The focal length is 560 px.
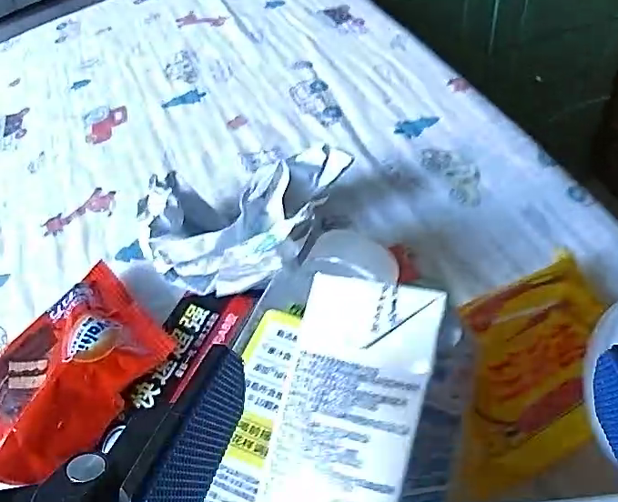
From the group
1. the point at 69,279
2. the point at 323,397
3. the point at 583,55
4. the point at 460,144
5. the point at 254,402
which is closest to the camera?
the point at 323,397

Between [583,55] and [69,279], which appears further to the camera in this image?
[583,55]

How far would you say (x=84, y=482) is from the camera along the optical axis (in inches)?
3.01

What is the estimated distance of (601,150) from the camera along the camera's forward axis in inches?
48.81

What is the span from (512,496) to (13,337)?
25.6 centimetres

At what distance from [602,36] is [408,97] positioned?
815 millimetres

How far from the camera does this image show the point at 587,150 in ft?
3.961

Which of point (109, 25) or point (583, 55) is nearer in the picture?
point (109, 25)

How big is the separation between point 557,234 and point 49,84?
40.6 cm

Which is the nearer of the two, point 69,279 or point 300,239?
point 300,239

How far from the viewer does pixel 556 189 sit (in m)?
0.298

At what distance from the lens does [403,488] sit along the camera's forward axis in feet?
0.442

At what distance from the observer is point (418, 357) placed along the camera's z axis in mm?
143

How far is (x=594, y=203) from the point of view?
0.952 feet

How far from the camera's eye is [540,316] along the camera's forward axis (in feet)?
0.678

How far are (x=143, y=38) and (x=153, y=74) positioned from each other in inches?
2.62

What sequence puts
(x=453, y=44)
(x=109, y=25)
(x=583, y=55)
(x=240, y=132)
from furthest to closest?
1. (x=583, y=55)
2. (x=453, y=44)
3. (x=109, y=25)
4. (x=240, y=132)

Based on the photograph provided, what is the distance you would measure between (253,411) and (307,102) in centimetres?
24.4

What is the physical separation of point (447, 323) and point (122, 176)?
258mm

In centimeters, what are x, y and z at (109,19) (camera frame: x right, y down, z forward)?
(-20.2, -21.5, 49.0)

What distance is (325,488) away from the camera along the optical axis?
0.140 metres

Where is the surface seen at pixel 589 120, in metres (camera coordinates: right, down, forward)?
(0.617, -0.289, 1.113)

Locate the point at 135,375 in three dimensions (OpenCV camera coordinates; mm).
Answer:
(-73, 51, 220)
